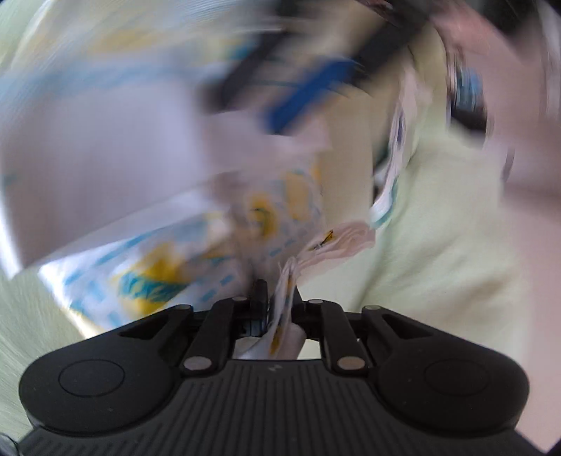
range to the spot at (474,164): 0.871m
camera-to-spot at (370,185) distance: 0.456m
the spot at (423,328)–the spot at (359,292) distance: 0.517m
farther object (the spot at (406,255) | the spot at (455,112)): The spot at (455,112)
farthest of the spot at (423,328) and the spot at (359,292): The spot at (359,292)
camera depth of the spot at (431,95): 0.870m
